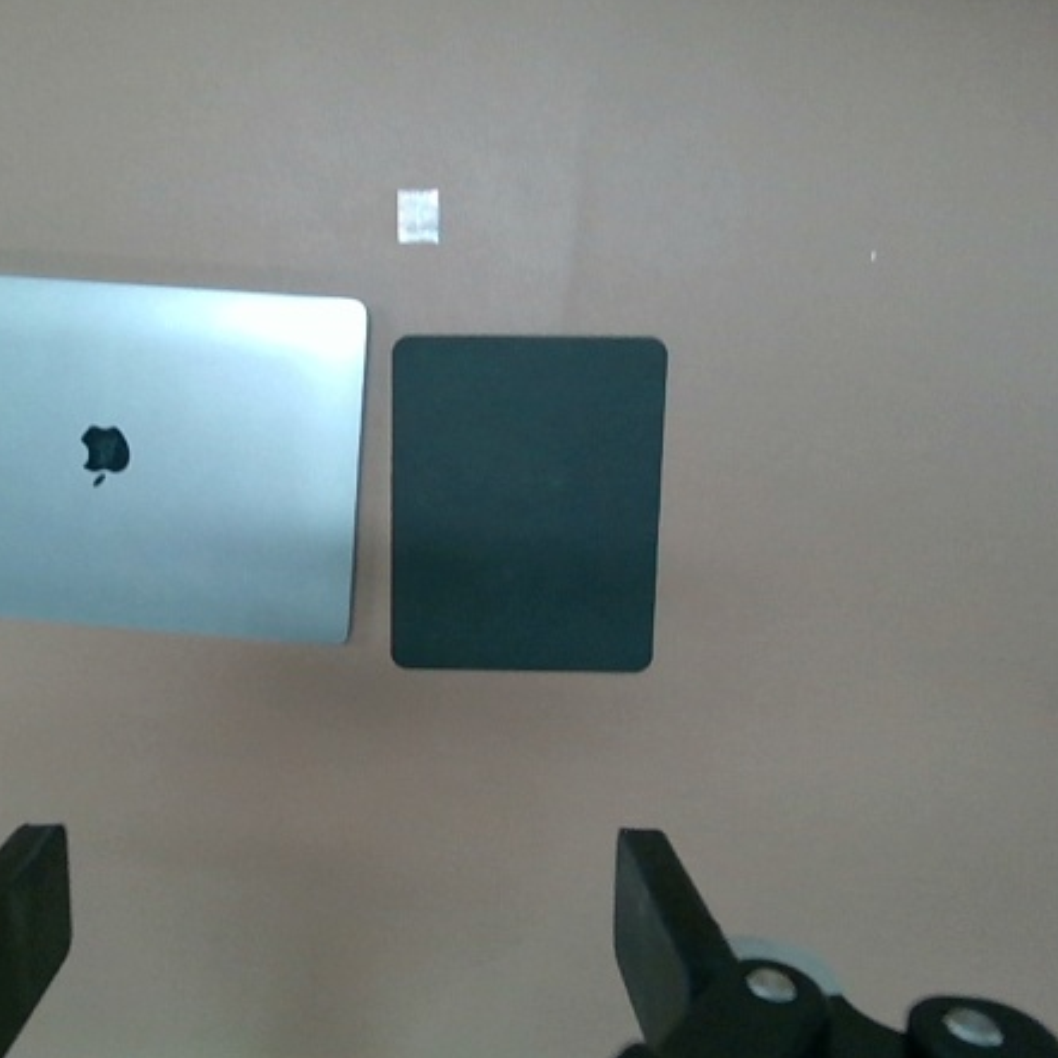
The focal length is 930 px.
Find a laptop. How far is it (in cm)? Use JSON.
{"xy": [99, 453], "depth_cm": 56.6}
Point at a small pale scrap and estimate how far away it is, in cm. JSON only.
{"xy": [420, 219], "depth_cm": 54.5}
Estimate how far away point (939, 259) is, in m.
0.536
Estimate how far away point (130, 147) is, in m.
0.546
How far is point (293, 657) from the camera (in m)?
0.589
